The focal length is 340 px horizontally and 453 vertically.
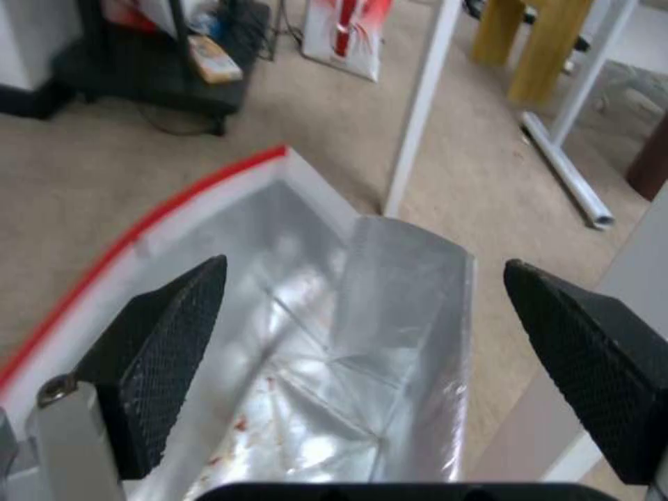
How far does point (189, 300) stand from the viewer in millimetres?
91

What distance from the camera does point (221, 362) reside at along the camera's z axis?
431 millimetres

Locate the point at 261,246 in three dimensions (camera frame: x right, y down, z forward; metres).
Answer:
(-0.080, -0.004, 0.370)

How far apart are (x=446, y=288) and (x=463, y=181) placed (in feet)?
2.41

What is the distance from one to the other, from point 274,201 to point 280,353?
0.693 ft

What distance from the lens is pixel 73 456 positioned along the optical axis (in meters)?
0.06

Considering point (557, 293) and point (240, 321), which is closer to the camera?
point (557, 293)

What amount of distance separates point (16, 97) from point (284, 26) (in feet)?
3.00

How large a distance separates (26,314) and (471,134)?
119.6 cm

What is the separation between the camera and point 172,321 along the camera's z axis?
0.269 feet

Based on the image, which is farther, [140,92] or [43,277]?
[140,92]

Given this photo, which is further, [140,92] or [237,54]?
[237,54]

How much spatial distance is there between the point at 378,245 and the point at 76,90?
2.795ft

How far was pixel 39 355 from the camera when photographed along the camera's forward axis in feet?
0.56

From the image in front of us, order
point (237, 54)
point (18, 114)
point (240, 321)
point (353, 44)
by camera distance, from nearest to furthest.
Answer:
point (240, 321) → point (18, 114) → point (237, 54) → point (353, 44)

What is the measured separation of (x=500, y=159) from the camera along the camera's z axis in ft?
3.59

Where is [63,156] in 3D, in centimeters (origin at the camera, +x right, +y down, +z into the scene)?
(-56.1, -14.8, 68.9)

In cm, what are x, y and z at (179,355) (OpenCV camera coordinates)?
(-4.0, 2.0, 8.6)

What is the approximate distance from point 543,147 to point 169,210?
4.239 ft

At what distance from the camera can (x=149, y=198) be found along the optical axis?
2.216 ft

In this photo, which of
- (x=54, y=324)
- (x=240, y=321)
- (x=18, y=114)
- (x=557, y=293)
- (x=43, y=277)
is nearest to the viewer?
(x=557, y=293)

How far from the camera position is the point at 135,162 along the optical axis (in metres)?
0.73

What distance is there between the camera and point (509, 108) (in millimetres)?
1399
